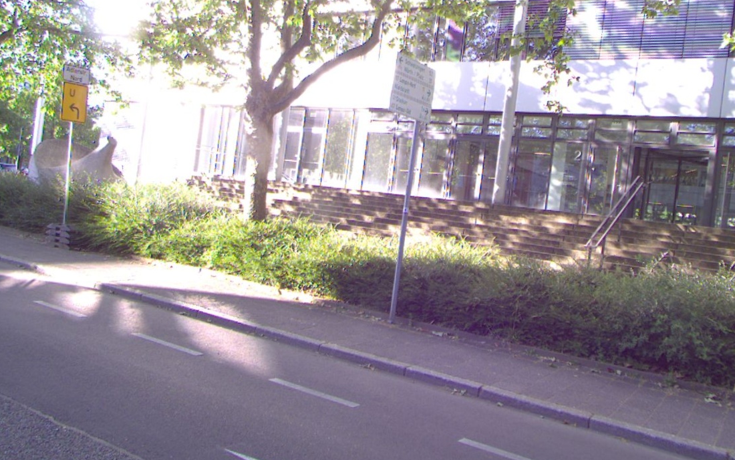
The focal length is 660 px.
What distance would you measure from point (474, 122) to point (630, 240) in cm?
1418

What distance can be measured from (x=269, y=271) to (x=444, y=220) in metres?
7.94

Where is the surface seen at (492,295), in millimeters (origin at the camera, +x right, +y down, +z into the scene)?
(1706, 845, 8876)

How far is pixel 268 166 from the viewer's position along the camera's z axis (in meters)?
12.0

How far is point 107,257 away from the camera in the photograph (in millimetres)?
12819

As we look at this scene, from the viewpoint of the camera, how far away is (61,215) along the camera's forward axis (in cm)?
1418

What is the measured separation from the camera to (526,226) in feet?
54.3

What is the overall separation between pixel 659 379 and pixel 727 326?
3.12ft

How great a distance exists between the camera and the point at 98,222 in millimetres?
13334

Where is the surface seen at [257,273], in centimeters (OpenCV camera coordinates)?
(-179, 69, 1092)

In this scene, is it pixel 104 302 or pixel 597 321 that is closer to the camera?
pixel 597 321

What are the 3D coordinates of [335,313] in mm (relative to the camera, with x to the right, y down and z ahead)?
(-448, 1163, 9659)

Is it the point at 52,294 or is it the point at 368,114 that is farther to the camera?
the point at 368,114

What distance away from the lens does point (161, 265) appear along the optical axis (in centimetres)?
1224

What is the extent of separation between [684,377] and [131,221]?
9.91 meters

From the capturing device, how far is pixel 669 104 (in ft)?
63.7

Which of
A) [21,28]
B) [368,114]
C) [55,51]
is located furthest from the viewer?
[368,114]

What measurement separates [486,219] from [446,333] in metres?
8.95

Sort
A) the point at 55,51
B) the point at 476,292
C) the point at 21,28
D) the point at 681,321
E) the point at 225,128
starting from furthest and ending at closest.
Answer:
the point at 225,128, the point at 55,51, the point at 21,28, the point at 476,292, the point at 681,321

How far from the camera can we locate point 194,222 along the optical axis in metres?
12.9

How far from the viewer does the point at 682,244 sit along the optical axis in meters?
14.5

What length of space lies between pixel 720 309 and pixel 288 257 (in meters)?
6.49

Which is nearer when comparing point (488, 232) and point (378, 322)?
point (378, 322)
